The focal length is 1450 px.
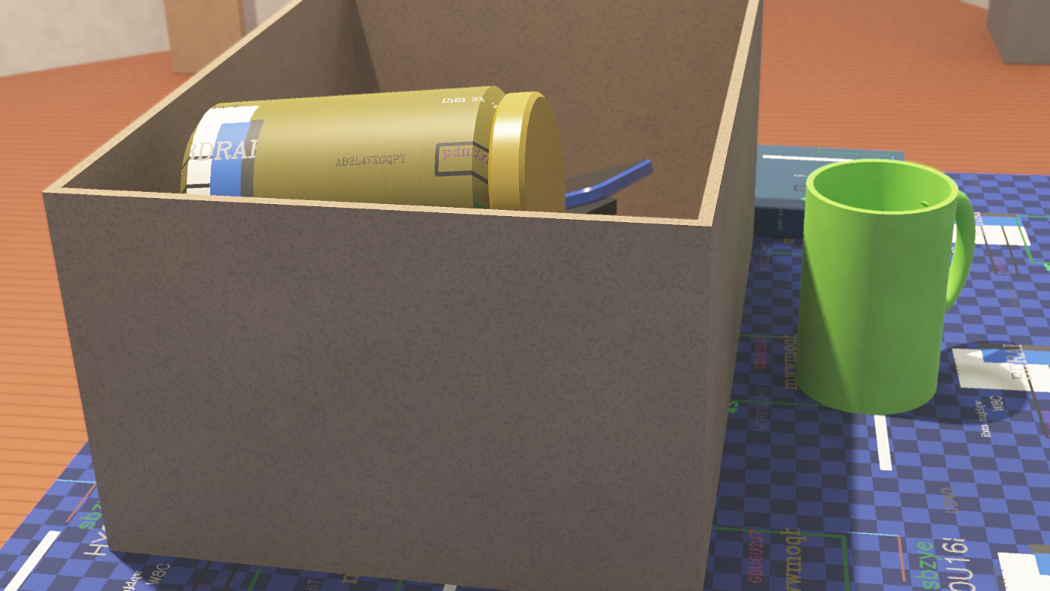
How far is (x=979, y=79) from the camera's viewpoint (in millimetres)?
3415

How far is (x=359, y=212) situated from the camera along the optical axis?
54.2cm

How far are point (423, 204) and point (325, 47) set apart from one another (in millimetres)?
321

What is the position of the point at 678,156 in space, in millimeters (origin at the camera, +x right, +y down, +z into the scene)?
(96, -87, 906)

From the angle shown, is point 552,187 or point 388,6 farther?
point 388,6

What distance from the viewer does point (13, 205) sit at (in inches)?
113.04

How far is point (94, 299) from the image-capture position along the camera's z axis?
0.58 m

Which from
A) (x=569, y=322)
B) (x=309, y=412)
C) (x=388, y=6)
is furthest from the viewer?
(x=388, y=6)

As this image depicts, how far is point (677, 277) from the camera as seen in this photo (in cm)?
52.8

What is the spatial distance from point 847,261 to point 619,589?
205 mm

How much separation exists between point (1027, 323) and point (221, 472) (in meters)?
0.46

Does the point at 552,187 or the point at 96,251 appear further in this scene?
the point at 552,187

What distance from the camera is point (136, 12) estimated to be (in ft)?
12.31

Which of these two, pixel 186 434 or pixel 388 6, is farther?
pixel 388 6

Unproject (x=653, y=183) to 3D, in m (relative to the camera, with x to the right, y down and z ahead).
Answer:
(0.081, -0.071, 0.917)

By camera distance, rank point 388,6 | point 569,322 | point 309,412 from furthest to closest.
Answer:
1. point 388,6
2. point 309,412
3. point 569,322

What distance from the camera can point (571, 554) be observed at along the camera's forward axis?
0.59 m

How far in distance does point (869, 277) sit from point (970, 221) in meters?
0.09

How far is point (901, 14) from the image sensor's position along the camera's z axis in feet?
12.91

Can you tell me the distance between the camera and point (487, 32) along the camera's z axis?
0.90 metres

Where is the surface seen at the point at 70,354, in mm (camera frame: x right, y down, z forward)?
(-720, 93, 2298)

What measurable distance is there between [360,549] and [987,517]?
276mm

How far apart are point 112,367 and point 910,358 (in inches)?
14.86
